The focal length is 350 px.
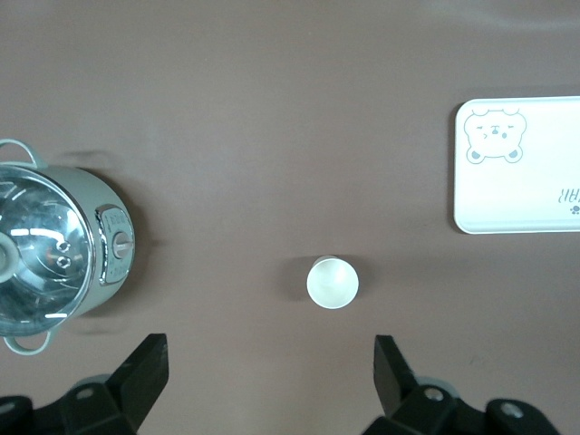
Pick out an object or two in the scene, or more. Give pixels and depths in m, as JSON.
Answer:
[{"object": "cup", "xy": [333, 282], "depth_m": 0.561}]

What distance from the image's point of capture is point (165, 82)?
0.586m

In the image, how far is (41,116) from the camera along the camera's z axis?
1.957 feet

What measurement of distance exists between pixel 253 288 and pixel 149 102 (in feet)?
1.189

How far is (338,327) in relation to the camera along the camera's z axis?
61.7 centimetres

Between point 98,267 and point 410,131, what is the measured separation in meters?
0.524

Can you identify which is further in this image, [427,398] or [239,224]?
[239,224]

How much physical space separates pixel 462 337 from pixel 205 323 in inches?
17.88

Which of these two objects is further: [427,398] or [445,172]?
[445,172]

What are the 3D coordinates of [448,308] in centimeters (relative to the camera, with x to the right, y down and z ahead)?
(27.0, 15.2, 60.9)

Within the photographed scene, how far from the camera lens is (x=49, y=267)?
0.506 meters

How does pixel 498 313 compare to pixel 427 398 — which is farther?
pixel 498 313

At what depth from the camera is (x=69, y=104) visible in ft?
1.948

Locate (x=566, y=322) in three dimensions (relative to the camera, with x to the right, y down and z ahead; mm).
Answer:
(477, 175, 606)

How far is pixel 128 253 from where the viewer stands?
21.85 inches

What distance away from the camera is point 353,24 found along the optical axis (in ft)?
1.874

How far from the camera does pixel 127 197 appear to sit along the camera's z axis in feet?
1.987

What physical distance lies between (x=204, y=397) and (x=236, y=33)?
636mm
